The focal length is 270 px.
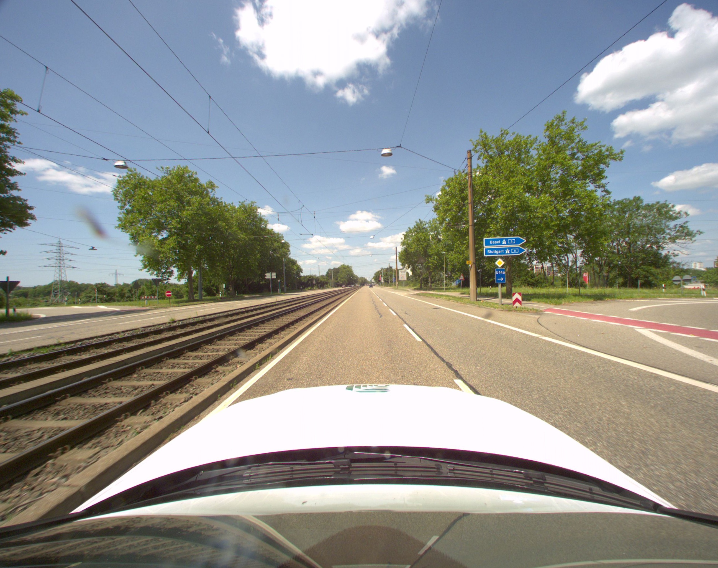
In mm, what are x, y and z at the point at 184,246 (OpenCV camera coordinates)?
(-20548, -4059, 30777)

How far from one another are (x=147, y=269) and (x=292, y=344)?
38637mm

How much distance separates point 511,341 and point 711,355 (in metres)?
3.56

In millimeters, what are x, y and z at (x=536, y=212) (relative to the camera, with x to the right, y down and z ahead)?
(13170, -5244, 20551)

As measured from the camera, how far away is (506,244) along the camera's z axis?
16.8 meters

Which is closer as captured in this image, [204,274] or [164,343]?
[164,343]

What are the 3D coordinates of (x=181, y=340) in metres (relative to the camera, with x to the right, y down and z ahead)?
(-5.17, 1.63, 7.60)

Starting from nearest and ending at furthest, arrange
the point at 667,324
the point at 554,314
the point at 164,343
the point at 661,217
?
1. the point at 164,343
2. the point at 667,324
3. the point at 554,314
4. the point at 661,217

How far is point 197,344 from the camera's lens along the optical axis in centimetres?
728

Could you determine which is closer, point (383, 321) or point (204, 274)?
point (383, 321)

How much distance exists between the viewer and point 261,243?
152ft

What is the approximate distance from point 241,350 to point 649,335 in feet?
36.3

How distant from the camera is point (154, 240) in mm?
31358

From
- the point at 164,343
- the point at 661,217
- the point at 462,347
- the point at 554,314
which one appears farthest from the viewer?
the point at 661,217

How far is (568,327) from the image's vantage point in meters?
8.73

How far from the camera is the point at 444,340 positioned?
713cm

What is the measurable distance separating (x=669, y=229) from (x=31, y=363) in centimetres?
6282

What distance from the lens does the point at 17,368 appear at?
5.74 m

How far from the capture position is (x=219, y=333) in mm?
9490

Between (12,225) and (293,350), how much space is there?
28.8m

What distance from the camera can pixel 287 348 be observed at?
21.3 feet

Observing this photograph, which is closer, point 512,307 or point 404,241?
point 512,307

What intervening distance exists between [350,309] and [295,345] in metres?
9.99
